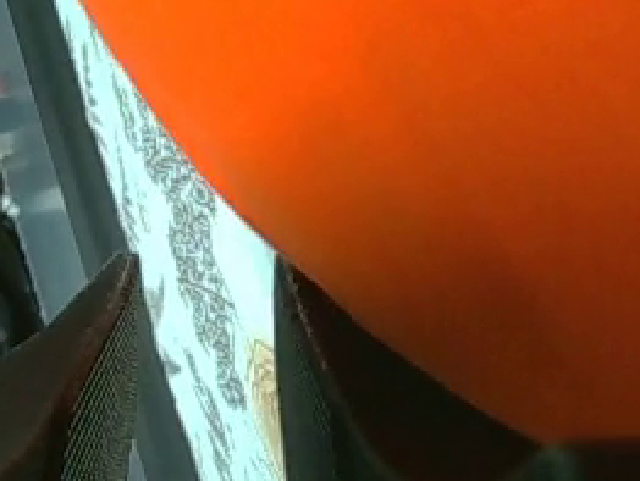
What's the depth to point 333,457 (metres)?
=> 0.081 m.
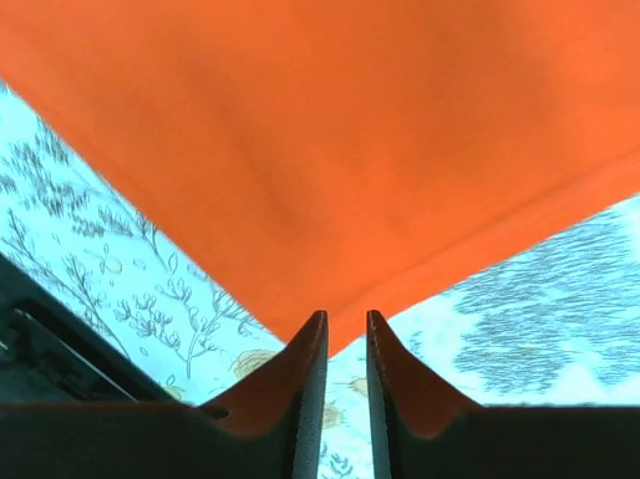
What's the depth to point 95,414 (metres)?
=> 0.035 m.
